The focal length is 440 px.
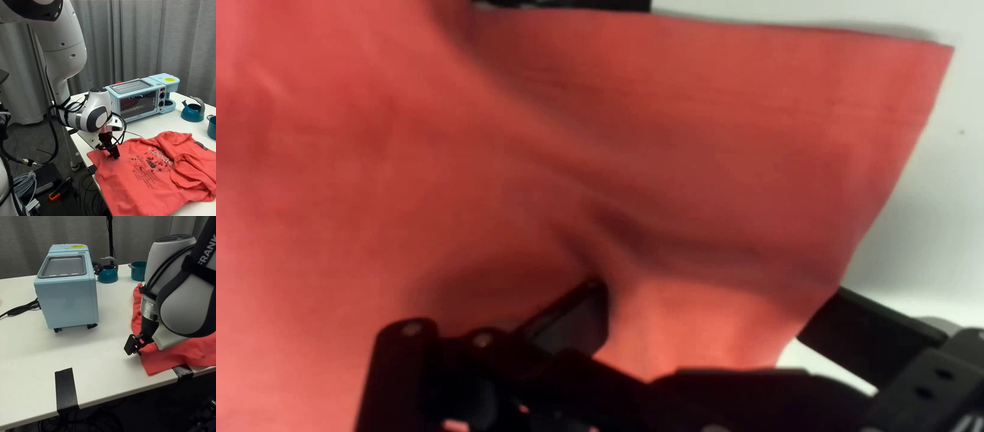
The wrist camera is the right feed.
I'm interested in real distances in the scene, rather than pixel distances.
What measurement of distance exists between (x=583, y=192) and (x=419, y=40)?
6.3 centimetres

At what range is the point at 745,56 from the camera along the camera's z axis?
0.404 ft

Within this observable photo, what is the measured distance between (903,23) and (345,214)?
0.566 feet

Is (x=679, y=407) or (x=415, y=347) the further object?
(x=415, y=347)

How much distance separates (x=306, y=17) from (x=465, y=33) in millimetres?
46

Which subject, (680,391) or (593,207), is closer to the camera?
(680,391)

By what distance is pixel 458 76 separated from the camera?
12.7 cm

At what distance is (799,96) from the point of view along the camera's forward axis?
0.12m

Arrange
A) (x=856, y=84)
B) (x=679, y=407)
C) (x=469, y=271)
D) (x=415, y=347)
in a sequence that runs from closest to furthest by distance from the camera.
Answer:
(x=679, y=407) → (x=415, y=347) → (x=856, y=84) → (x=469, y=271)

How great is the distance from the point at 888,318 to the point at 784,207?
39 mm

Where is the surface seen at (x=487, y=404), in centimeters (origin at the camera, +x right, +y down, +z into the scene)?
(-2.6, 4.3, 10.0)

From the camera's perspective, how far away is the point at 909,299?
149 millimetres

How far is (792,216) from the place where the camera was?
0.13 m

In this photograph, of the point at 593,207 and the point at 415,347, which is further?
the point at 593,207

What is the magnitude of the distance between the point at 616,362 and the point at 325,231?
111 mm

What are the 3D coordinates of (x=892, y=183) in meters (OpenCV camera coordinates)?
(0.087, -0.010, 0.131)

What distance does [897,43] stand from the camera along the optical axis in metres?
0.12

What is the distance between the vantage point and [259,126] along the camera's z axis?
0.451ft

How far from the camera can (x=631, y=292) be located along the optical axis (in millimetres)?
143

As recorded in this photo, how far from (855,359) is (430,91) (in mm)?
147

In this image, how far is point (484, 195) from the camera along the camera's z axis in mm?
137

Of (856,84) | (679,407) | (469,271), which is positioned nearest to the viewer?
(679,407)

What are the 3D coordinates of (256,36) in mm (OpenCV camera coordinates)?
(-101, -53, 129)
